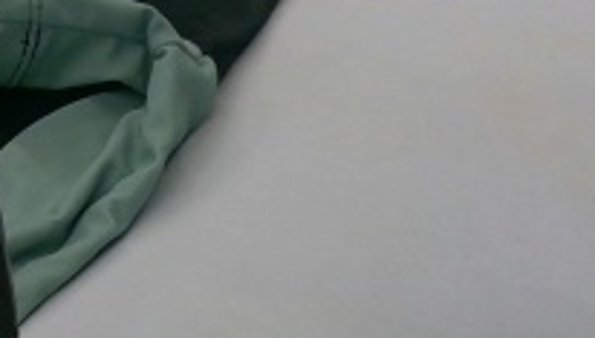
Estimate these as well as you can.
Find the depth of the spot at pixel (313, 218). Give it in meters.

0.212

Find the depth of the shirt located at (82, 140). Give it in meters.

0.234

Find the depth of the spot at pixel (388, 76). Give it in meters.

0.289

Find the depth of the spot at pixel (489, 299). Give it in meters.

0.174

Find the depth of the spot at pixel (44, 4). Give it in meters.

0.221

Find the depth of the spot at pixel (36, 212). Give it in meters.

0.207

